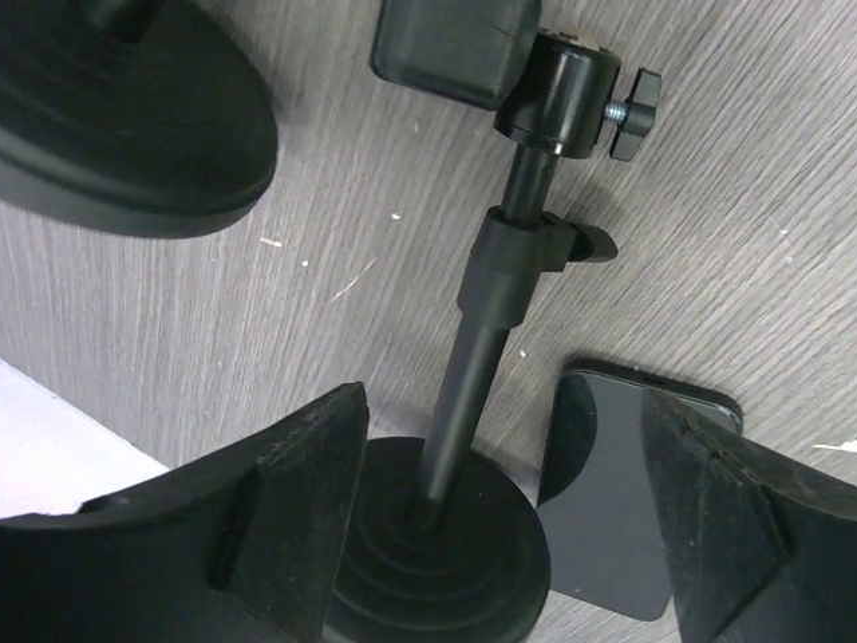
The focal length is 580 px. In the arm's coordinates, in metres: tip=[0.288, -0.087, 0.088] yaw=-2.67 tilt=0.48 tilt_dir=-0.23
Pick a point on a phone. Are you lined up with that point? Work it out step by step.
Phone: at (596, 494)
Going straight down, the gripper lands at: (578, 272)
Offset right in the image ≈ 0.017 m
Offset up in the image ≈ -0.106 m
Image right, in the arm's axes = (cos(yaw), sin(yaw)) = (cos(-2.67), sin(-2.67)) = (-0.891, -0.454)
Image up, in the arm's axes = (-sin(yaw), cos(yaw)) = (0.454, -0.891)
Move = offset right · image right + offset up · image up = 0.017 · (-0.891, -0.454) + (-0.106) · (0.454, -0.891) = (-0.063, 0.087) m
Goal = tip + move = (0.288, -0.087) + (-0.063, 0.087) = (0.225, 0.000) m
Length of the move = √((-0.063)² + 0.087²) = 0.107 m
Lined up (within 0.02 m)? 0.107 ≥ 0.02, so no
